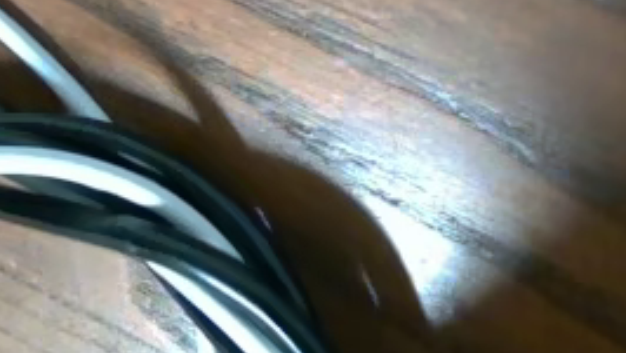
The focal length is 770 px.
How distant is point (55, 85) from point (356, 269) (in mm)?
45

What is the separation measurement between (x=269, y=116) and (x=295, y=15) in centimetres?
1.2

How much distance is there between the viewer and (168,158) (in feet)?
0.302

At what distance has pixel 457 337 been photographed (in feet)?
0.284

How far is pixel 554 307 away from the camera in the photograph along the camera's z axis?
0.081 metres

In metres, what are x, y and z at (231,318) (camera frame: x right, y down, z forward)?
(-0.009, 0.016, 0.086)

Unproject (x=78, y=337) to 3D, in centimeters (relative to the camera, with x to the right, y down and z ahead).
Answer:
(-3.4, 2.4, 11.2)

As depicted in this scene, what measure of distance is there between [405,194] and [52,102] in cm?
4.9

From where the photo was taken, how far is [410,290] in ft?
0.287

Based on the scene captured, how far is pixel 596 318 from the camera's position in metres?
0.079

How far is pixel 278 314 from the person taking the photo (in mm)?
86

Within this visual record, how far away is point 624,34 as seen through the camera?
0.238ft

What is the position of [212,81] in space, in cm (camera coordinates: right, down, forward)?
(-1.2, -1.1, 9.2)

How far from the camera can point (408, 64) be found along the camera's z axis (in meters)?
0.082

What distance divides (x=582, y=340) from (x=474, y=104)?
0.028 metres

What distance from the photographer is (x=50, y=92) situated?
4.03 inches

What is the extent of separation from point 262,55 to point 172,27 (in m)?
0.012

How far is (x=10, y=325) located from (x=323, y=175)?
6.0 cm
